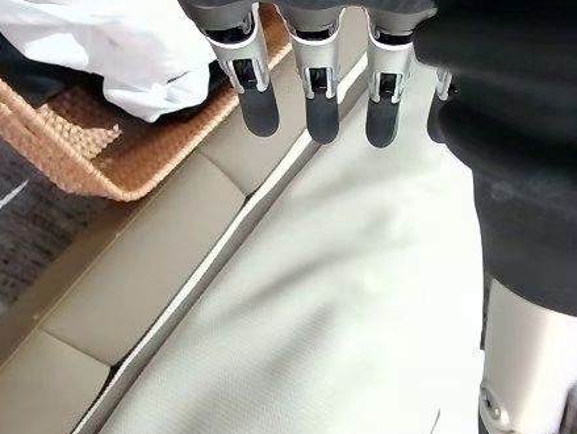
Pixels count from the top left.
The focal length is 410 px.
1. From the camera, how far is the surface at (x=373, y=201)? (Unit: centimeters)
around 43.8 centimeters
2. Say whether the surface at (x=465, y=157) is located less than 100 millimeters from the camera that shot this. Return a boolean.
true
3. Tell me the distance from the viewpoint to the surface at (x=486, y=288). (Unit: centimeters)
around 6.8 centimeters
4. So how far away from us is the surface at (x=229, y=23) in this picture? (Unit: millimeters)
around 114 millimeters
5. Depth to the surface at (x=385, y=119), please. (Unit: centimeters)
around 16.2 centimeters
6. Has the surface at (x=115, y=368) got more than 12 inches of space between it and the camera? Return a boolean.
true
